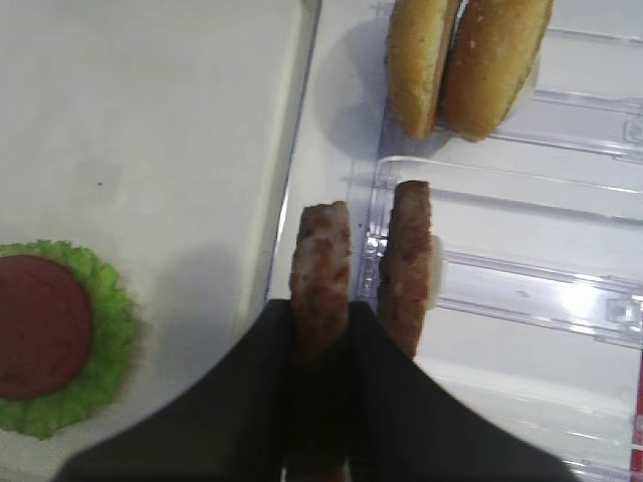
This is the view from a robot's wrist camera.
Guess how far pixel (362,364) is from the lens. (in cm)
9.5 centimetres

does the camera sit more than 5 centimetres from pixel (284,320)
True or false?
true

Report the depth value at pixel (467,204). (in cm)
30.6 centimetres

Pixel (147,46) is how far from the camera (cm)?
33.1 centimetres

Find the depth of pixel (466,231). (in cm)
30.4 centimetres

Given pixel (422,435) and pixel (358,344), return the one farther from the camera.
pixel (358,344)

